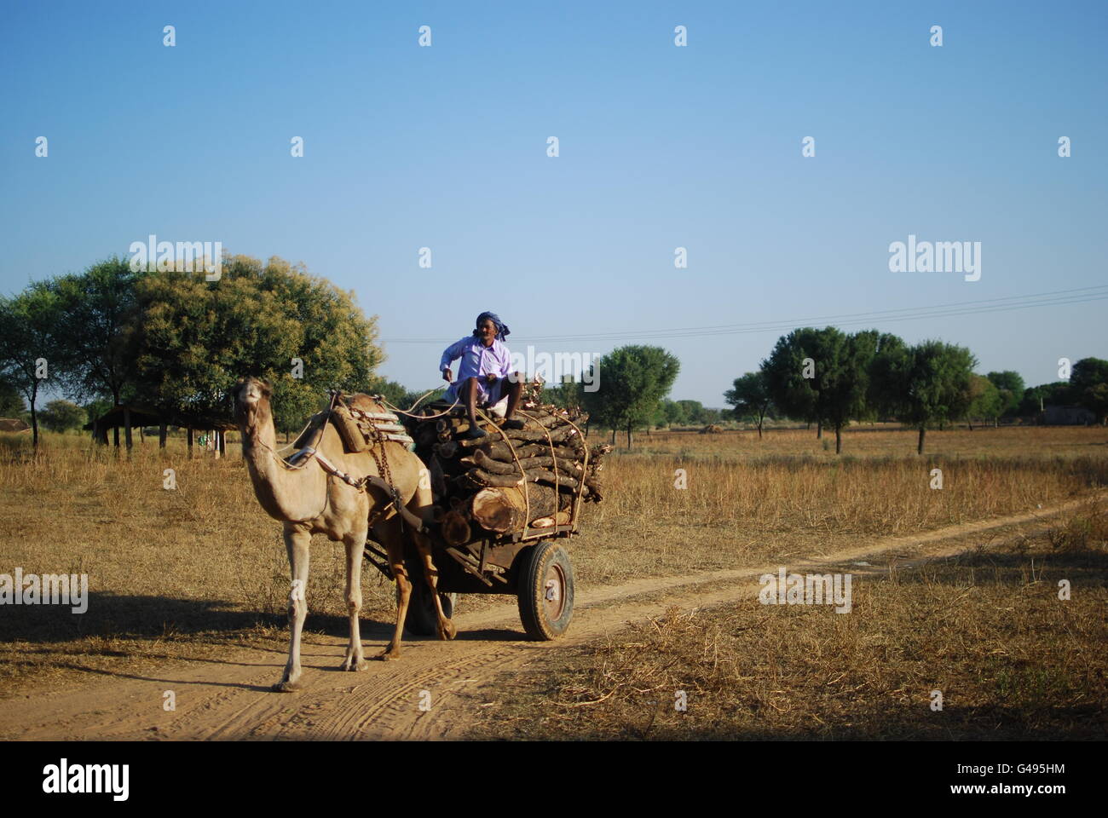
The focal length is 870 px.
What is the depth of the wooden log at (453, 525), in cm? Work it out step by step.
Edges: (455, 509), (455, 546)
Real size ≈ 35.3 cm
Apparent size = 546 - 509 = 37 px
Distance from the camera = focal length × real size / apparent size = 870 × 35.3 / 37 = 830.0 cm
